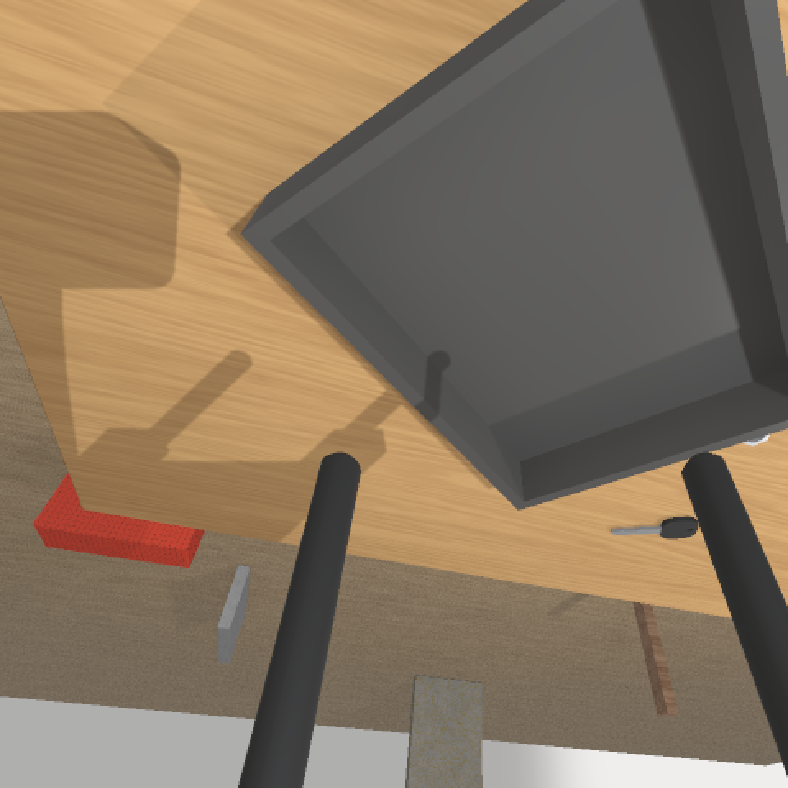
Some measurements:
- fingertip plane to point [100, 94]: 4.5 inches.
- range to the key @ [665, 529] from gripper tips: 10.8 inches.
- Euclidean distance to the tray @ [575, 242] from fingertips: 4.5 inches.
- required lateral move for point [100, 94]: Left.
